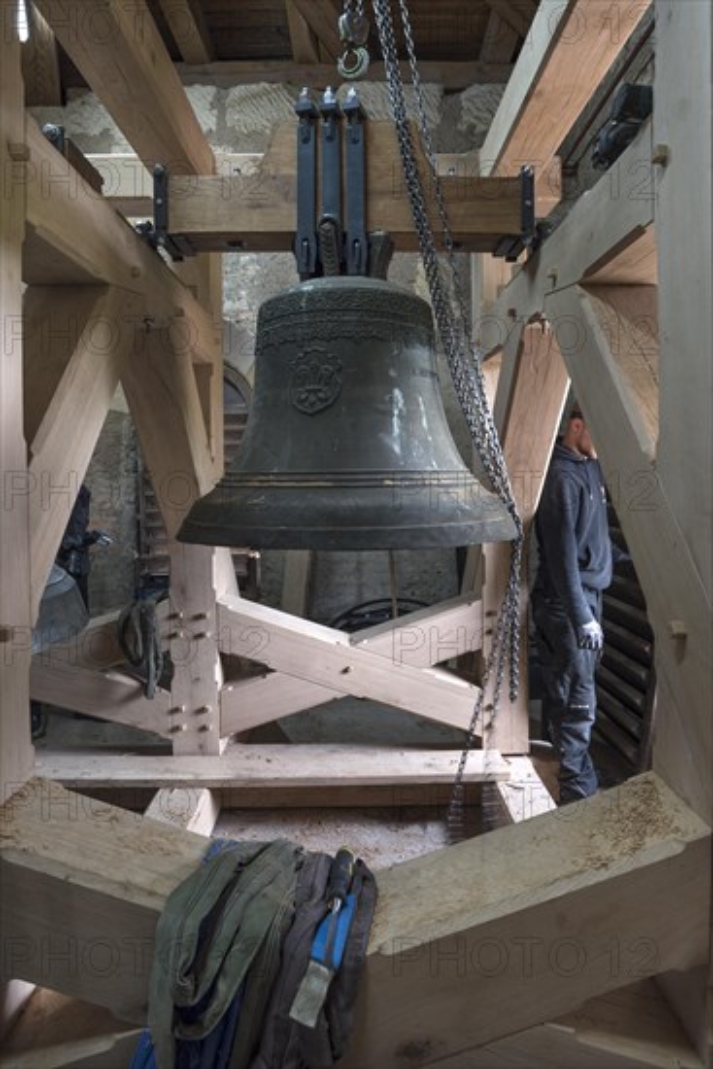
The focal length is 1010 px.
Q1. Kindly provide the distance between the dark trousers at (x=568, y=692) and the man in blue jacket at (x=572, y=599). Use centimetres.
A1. roughly 48.3 centimetres

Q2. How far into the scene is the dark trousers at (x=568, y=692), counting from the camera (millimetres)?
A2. roughly 4718 millimetres

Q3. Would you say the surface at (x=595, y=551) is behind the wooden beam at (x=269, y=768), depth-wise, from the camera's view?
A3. yep

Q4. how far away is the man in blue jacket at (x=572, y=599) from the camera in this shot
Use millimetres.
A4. roughly 4533 millimetres

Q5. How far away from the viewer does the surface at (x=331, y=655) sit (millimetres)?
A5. roughly 4104 millimetres

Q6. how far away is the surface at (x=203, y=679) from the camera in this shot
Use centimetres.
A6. roughly 410.9 centimetres

